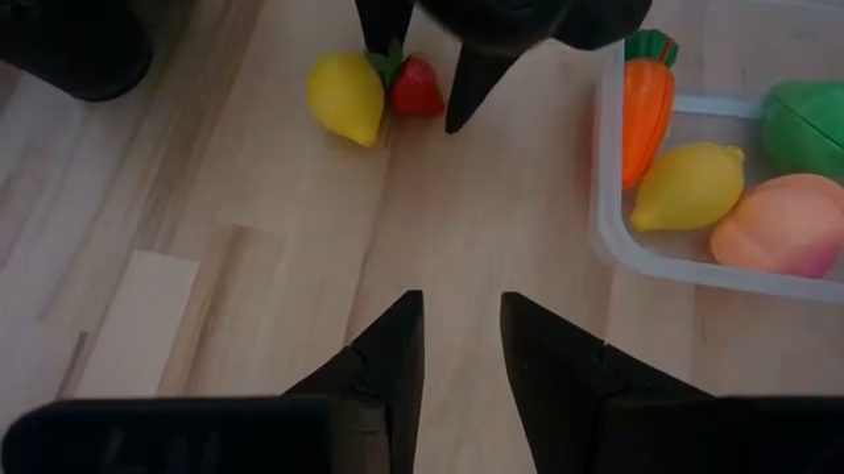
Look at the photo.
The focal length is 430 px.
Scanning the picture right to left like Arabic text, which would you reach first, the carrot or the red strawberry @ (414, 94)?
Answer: the carrot
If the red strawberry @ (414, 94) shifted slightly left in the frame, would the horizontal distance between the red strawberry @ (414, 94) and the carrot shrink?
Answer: no
